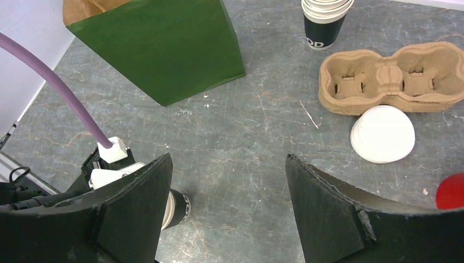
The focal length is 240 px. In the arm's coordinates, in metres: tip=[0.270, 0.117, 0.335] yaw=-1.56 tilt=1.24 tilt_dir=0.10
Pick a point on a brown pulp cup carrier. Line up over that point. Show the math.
Brown pulp cup carrier: at (411, 80)
Where the gripper would land: (269, 197)
Error right in the picture ≈ 0.260 m
Error up in the picture ≈ 0.189 m
Picture right, in the arm's axes = (cos(yaw), sin(yaw)) = (cos(-1.56), sin(-1.56)) = (0.011, -1.000)
Picture up, in the arm's axes = (-sin(yaw), cos(yaw)) = (1.000, 0.011)
Move = error right * picture right + error up * picture up = 0.260 * (0.011, -1.000) + 0.189 * (1.000, 0.011) = (0.192, -0.258) m
New position = tip + move = (0.270, 0.117) + (0.192, -0.258) = (0.462, -0.141) m
Length of the move = sqrt(0.192^2 + (-0.258)^2) = 0.322 m
Already lined up (within 0.02 m)? 0.322 >= 0.02, so no
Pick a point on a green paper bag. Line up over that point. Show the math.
Green paper bag: at (164, 40)
Where the gripper would land: (269, 197)
Error right in the picture ≈ -0.141 m
Error up in the picture ≈ 0.232 m
Picture right, in the arm's axes = (cos(yaw), sin(yaw)) = (cos(-1.56), sin(-1.56)) = (0.011, -1.000)
Picture up, in the arm's axes = (-sin(yaw), cos(yaw)) = (1.000, 0.011)
Move = error right * picture right + error up * picture up = -0.141 * (0.011, -1.000) + 0.232 * (1.000, 0.011) = (0.230, 0.144) m
New position = tip + move = (0.270, 0.117) + (0.230, 0.144) = (0.500, 0.261) m
Length of the move = sqrt(0.230^2 + 0.144^2) = 0.271 m
Already lined up (within 0.02 m)? 0.271 >= 0.02, so no
